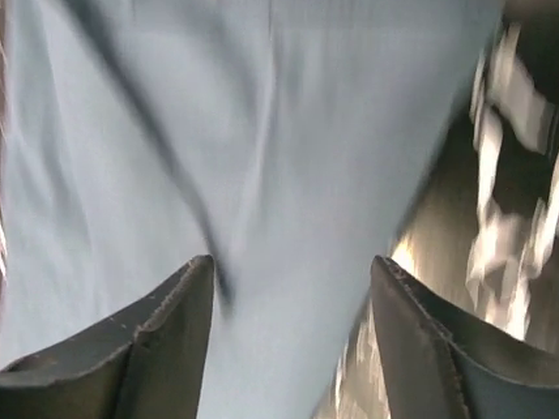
What lateral correction lines the TCP up with the grey cloth at (257, 124)? Tell me briefly.
Answer: 1.5 centimetres to the left or so.
How far must the end effector move forward until its tips are level with the grey cloth at (257, 124)? Tell me briefly.
Answer: 9.5 centimetres from the fingertips.
